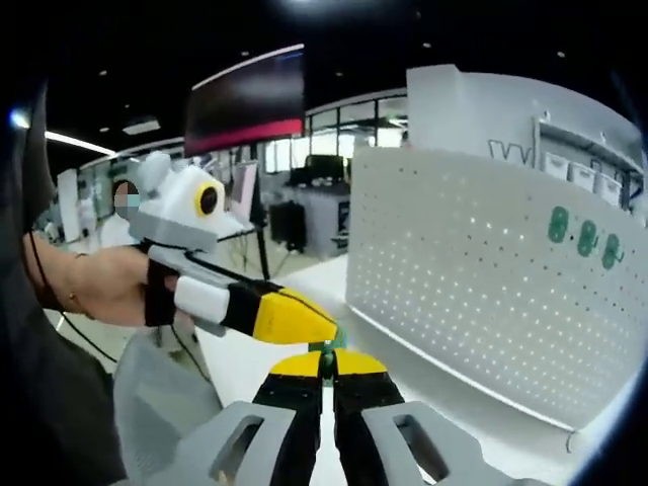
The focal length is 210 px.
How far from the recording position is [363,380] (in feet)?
0.24

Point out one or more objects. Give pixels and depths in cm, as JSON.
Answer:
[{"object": "dark screen", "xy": [248, 101], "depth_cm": 56.3}]

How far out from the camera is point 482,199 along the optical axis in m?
0.23

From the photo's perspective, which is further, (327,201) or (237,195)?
(327,201)

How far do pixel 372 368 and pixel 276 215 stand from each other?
281.9cm

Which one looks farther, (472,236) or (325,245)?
(325,245)

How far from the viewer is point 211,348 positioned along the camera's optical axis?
1.215 feet

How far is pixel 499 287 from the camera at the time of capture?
0.757 ft

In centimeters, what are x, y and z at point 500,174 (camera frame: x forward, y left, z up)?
(19.6, -22.2, 9.8)

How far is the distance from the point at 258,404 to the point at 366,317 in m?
0.46

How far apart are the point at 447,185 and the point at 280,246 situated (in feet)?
8.84

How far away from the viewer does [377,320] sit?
45.4cm

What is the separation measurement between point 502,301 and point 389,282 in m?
0.22

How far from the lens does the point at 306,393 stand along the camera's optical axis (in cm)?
6.6

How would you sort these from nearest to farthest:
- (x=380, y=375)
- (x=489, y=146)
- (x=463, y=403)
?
(x=380, y=375)
(x=463, y=403)
(x=489, y=146)

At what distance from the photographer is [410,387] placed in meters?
0.30

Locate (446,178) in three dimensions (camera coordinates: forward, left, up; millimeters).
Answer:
(263, -170, 103)

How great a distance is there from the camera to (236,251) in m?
2.54
